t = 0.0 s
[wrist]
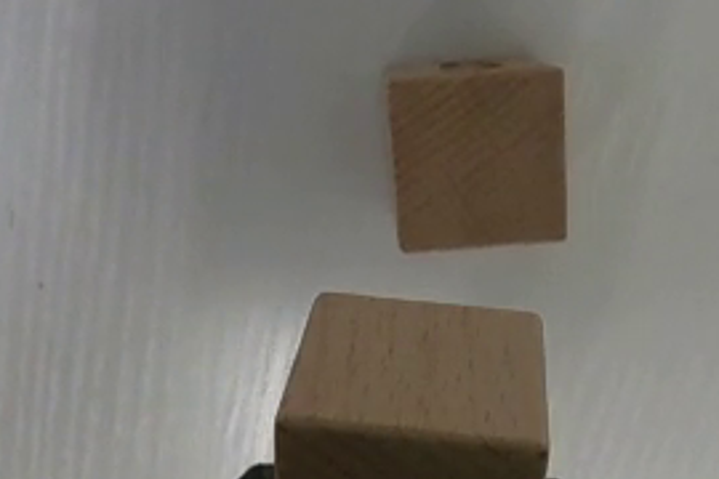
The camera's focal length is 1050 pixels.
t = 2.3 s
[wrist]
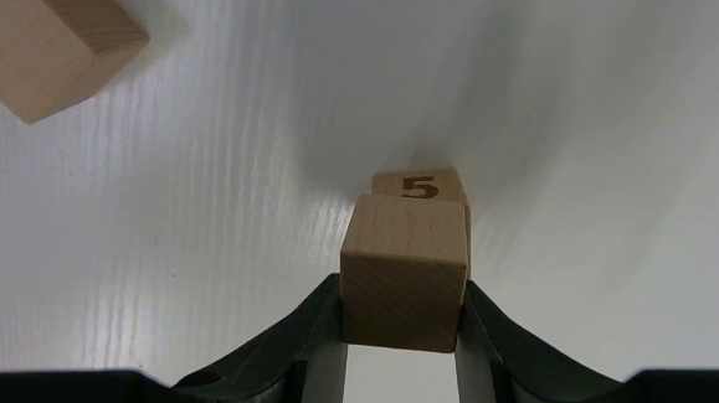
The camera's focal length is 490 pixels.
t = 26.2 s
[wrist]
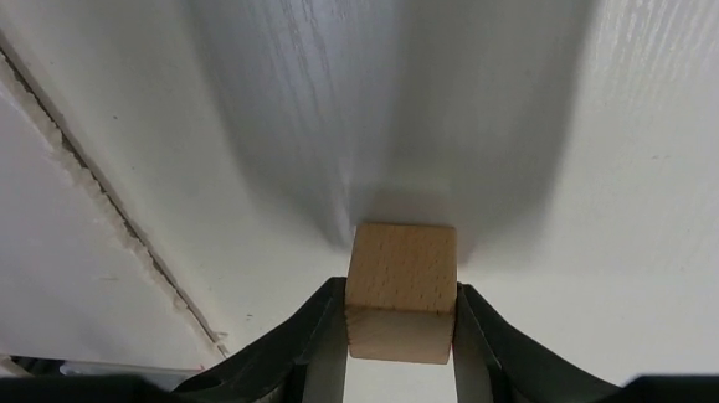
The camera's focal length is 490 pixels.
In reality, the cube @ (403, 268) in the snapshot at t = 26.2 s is 0.029 meters wide.
